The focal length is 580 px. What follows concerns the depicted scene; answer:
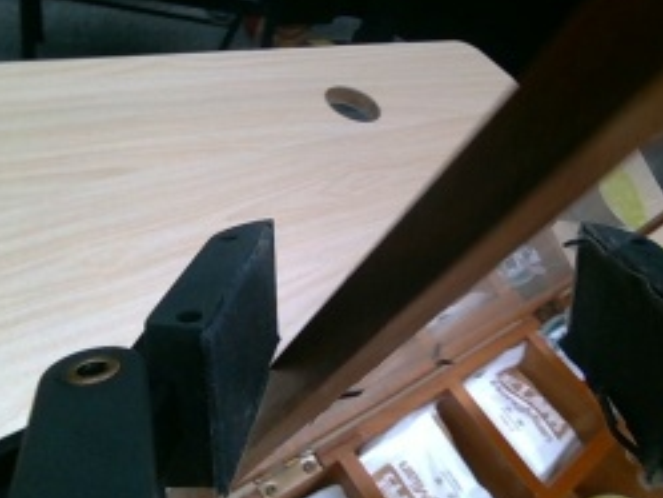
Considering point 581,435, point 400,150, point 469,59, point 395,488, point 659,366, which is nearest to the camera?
point 659,366

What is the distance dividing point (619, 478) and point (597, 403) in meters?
0.035

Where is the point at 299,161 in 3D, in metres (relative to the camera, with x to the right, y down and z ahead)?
(-0.022, -0.063, 0.413)

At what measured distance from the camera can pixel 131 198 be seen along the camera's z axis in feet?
1.118

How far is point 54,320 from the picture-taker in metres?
0.275

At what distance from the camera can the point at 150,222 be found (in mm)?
332

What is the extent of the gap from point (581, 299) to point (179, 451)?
6.5 centimetres

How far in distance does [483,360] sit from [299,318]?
0.336 ft

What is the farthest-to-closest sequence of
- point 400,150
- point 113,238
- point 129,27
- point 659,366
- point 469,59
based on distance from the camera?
point 129,27, point 469,59, point 400,150, point 113,238, point 659,366

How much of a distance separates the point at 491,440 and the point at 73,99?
325 millimetres

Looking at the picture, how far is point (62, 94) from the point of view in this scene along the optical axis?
0.383 meters

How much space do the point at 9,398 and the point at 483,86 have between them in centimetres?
51.1

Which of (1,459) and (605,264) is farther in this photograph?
(605,264)

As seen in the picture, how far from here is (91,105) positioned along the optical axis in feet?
1.262

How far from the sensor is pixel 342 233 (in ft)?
1.234

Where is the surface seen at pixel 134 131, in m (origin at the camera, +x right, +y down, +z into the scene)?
(-0.125, -0.075, 0.380)

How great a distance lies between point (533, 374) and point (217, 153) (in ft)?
0.794

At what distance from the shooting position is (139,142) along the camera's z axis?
0.375 meters

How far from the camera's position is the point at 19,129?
35.0 cm

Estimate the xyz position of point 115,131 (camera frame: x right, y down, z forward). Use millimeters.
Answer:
(-135, -74, 375)

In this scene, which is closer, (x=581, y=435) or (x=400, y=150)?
(x=581, y=435)

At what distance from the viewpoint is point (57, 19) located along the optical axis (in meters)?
1.505

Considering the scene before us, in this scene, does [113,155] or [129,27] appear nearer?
[113,155]
